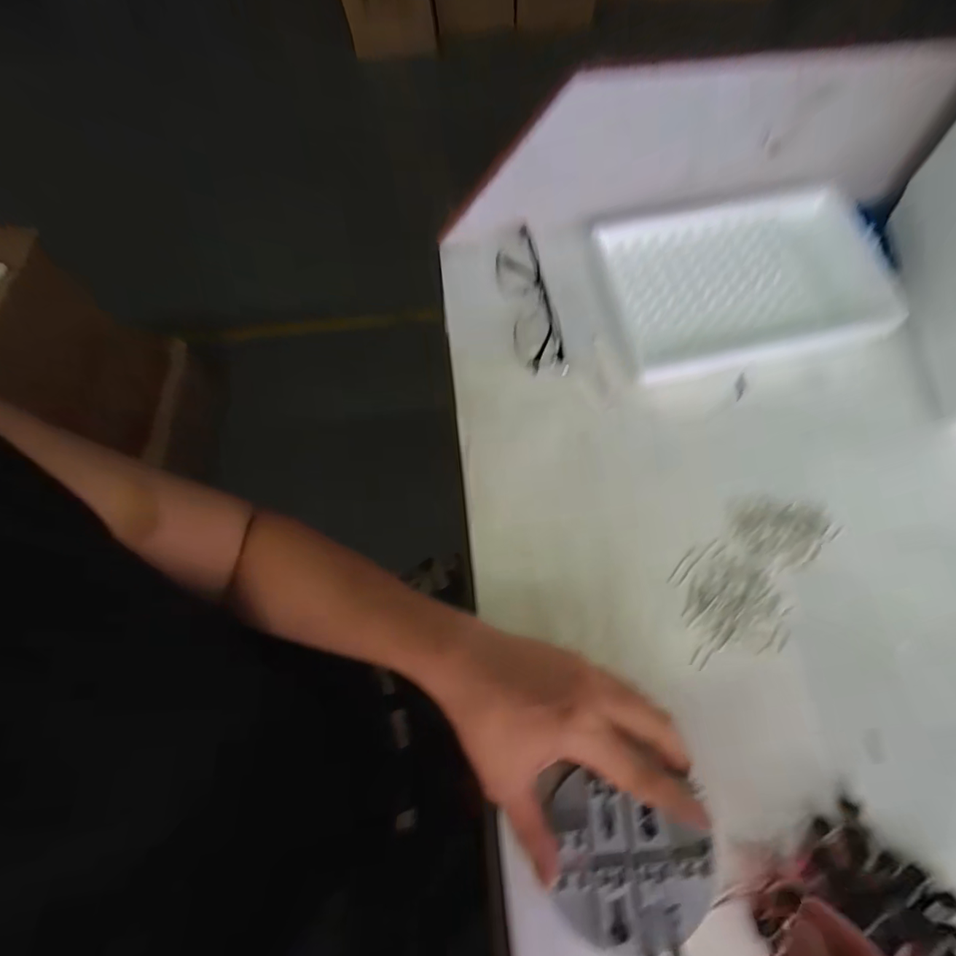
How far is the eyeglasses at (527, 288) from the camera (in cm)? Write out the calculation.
Endpoints: (509, 230), (545, 368)
True span: about 12.5 cm
Span in the image = sqrt((545 - 509)^2 + (368 - 230)^2) = 143 px
Focal length: about 490 px
Depth = focal length * true span / span in the image = 490 * 12.5 / 143 = 42.8 cm
